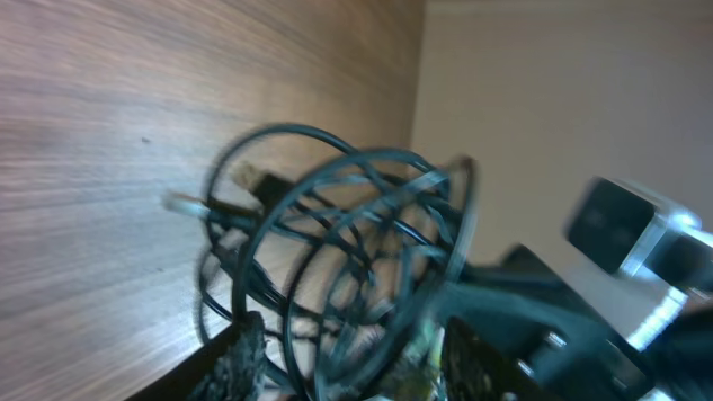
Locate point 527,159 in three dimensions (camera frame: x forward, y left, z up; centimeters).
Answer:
(79.8, -37.6, 9.0)

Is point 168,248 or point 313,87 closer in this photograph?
point 168,248

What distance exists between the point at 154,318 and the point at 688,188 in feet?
2.966

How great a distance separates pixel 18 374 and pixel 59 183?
0.391ft

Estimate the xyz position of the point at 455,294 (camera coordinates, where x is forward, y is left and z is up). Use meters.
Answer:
(0.153, -0.042, -0.039)

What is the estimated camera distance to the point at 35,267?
0.222 m

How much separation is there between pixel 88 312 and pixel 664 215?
1.133ft

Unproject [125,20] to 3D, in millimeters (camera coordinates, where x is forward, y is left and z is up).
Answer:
(248, 157, 122)

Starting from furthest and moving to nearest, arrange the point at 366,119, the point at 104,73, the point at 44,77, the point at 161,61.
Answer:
1. the point at 366,119
2. the point at 161,61
3. the point at 104,73
4. the point at 44,77

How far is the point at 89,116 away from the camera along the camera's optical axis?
23.6 cm

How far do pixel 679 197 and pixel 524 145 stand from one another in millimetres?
299

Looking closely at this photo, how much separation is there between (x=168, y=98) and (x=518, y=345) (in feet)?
0.958

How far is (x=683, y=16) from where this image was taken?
26.28 inches

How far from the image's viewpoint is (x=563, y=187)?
0.775 m

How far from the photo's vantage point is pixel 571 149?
0.762 m

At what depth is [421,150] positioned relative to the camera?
890 mm

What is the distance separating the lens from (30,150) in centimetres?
21.1

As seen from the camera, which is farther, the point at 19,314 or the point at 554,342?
the point at 19,314

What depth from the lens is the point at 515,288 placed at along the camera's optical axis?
167 millimetres

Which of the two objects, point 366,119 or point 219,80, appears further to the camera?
point 366,119

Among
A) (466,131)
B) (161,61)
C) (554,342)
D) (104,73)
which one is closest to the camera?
(554,342)

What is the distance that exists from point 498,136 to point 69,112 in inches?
30.61

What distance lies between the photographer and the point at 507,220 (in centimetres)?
82.7
